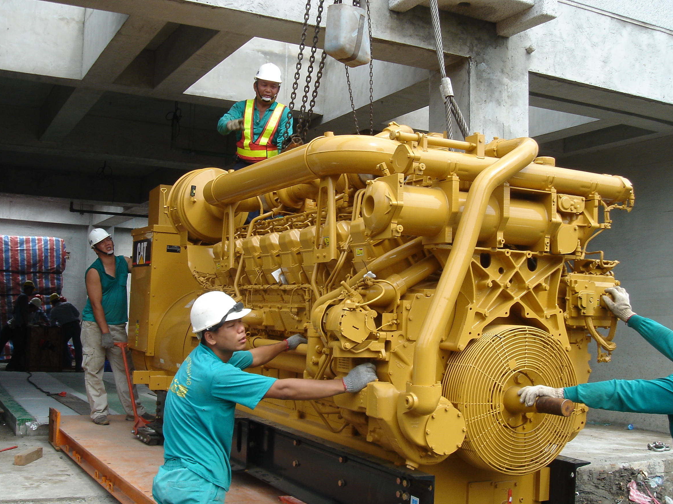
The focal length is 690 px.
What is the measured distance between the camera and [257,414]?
4777 mm

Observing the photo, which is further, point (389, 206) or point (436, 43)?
point (436, 43)

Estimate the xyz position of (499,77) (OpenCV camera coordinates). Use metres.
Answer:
(1.48, -1.59, 6.31)

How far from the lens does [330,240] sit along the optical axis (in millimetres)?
3830

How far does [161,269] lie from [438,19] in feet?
10.3

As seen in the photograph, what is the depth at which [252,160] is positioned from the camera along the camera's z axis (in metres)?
5.90

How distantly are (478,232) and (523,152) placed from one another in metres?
0.51

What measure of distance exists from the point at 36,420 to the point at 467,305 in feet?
16.9

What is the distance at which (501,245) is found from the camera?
331cm

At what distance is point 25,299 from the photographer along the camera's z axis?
14.1 m

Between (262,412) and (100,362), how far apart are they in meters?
2.57

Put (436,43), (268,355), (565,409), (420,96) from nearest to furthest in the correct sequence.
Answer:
1. (565,409)
2. (268,355)
3. (436,43)
4. (420,96)

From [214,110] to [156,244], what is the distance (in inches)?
192

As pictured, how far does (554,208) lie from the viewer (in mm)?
3485

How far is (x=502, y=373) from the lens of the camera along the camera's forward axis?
3.20 metres

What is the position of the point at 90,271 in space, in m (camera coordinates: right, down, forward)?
(-2.32, 0.19, 6.50)

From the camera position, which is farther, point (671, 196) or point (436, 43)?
point (671, 196)

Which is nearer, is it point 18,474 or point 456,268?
point 456,268

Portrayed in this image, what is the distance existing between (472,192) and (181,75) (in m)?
5.46

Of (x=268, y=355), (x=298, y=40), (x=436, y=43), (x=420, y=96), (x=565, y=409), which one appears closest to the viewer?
(x=565, y=409)

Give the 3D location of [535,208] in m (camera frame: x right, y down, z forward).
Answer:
(0.99, -0.22, 3.46)

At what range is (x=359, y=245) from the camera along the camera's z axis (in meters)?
3.67

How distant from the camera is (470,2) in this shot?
5896 mm
